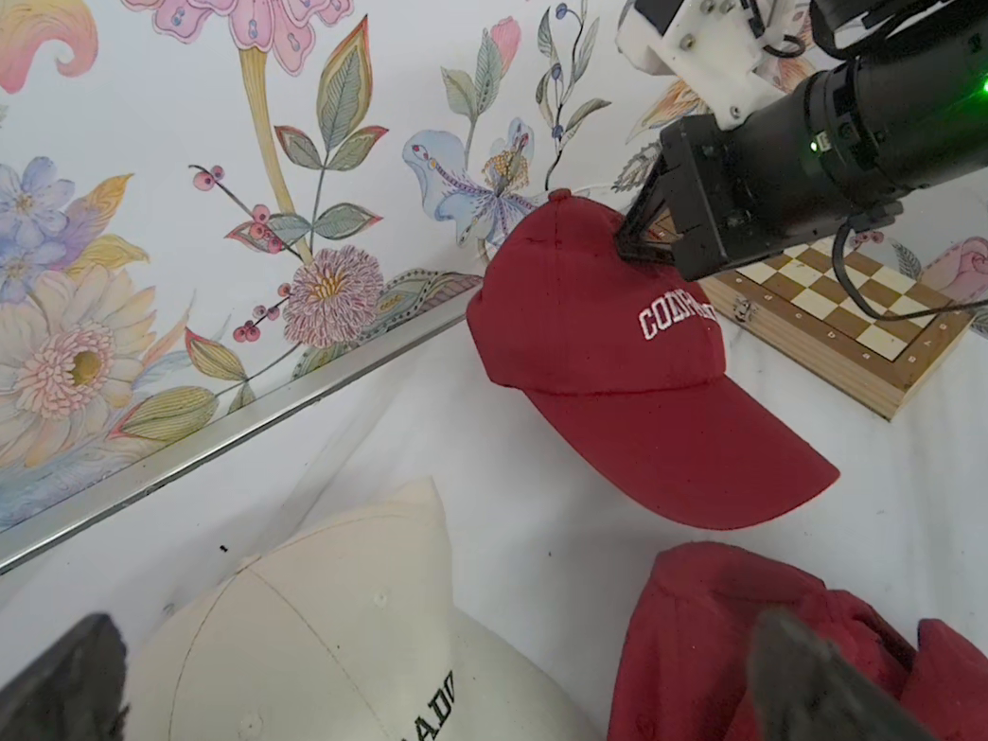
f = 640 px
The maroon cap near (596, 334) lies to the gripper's right.
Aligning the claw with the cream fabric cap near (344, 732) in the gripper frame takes 1 inch left and 6 inches down.
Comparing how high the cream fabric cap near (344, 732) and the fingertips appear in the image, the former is lower.
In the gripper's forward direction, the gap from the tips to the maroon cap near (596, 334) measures 10 inches.
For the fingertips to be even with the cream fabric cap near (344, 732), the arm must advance 3 inches.
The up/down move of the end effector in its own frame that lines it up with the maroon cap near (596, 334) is 4 inches down.
